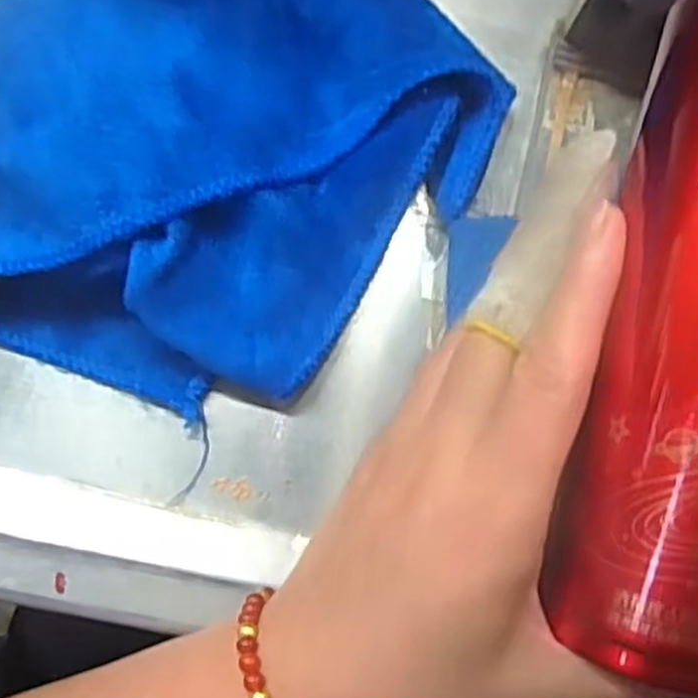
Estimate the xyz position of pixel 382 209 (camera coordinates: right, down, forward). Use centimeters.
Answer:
(1.2, -4.5, 28.6)

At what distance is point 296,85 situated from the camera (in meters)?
0.283

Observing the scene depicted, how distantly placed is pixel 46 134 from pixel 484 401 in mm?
153

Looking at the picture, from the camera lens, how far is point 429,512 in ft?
0.652

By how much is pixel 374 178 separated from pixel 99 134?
0.088m

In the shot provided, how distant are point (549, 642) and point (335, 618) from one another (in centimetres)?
6.0

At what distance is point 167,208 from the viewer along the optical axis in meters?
0.253

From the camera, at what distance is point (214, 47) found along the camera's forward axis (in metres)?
0.273

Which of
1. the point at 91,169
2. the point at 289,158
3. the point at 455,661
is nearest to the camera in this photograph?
the point at 455,661

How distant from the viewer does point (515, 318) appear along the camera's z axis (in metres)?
0.207

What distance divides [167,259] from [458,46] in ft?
0.418

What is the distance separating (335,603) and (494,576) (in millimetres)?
46

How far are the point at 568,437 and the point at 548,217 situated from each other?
2.26 inches

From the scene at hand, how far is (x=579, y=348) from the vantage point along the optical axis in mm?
199

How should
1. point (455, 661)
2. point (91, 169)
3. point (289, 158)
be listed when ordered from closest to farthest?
1. point (455, 661)
2. point (91, 169)
3. point (289, 158)

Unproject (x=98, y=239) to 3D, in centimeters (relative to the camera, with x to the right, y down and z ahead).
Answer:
(-7.6, -3.0, 25.4)

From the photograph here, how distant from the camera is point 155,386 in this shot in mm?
280

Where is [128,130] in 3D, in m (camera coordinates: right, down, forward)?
(-0.065, -0.061, 0.255)

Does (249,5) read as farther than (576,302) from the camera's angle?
Yes

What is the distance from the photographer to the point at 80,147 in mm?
252

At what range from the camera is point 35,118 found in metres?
0.255

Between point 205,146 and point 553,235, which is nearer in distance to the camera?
point 553,235

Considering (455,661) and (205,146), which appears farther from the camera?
(205,146)
